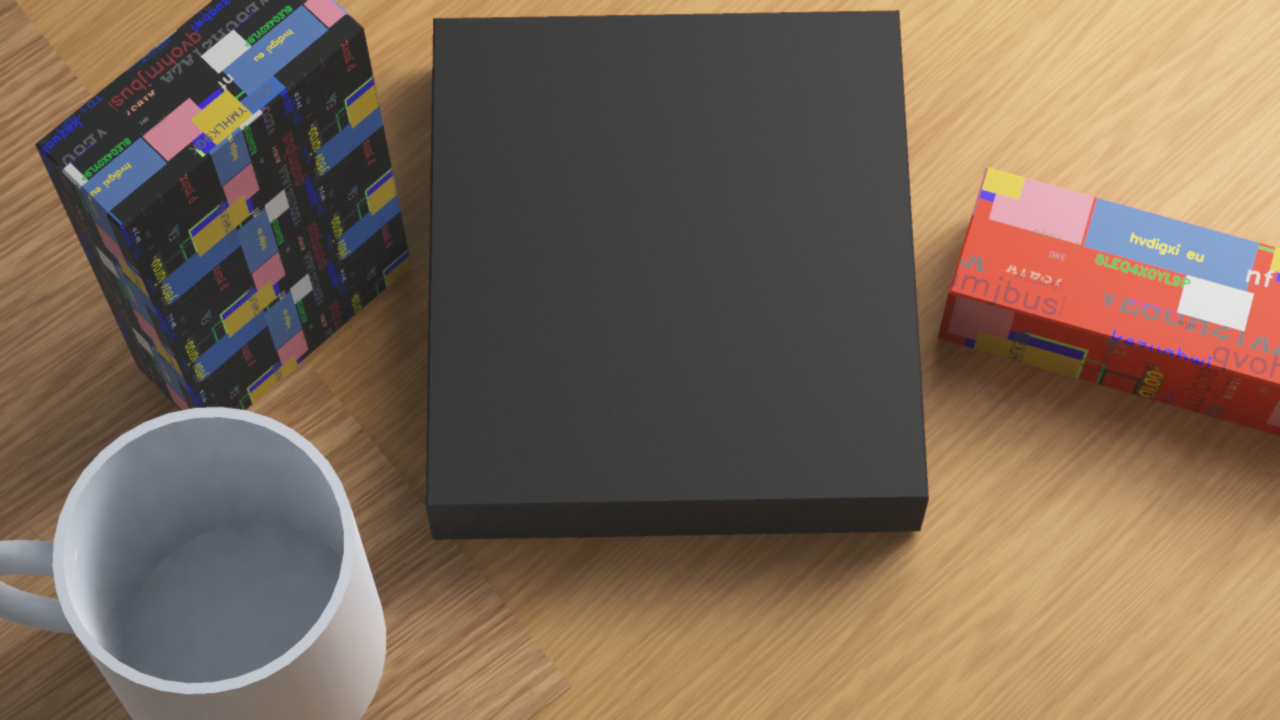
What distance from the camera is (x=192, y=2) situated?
3.082ft

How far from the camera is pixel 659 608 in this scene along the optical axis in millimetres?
855

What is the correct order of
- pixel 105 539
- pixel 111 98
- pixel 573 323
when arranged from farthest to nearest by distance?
pixel 573 323 > pixel 105 539 > pixel 111 98

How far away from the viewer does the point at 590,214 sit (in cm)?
87.1

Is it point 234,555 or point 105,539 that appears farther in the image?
point 234,555

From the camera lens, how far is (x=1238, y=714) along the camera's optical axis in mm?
840

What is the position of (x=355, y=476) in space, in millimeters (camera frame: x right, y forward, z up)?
(-91, 871, -37)

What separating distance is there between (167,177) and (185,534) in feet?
0.516

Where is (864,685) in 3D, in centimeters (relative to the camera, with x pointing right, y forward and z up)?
(6.9, 84.5, -10.1)

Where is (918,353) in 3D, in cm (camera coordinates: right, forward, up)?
(8.7, 85.2, 0.2)

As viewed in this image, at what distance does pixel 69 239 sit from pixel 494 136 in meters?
0.147

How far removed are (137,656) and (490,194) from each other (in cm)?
18.2

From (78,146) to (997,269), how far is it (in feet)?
0.954

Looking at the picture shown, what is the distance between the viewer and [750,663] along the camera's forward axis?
2.781ft

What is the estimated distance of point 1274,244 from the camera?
90.1 centimetres

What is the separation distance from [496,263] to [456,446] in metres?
0.063

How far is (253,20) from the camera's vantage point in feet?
2.472

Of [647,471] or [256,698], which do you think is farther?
[647,471]

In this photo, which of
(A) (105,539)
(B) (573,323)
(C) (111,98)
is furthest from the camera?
(B) (573,323)

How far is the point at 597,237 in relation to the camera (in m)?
0.868

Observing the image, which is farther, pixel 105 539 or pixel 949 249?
pixel 949 249

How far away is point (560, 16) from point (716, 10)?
0.212ft

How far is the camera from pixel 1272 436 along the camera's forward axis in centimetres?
87.5
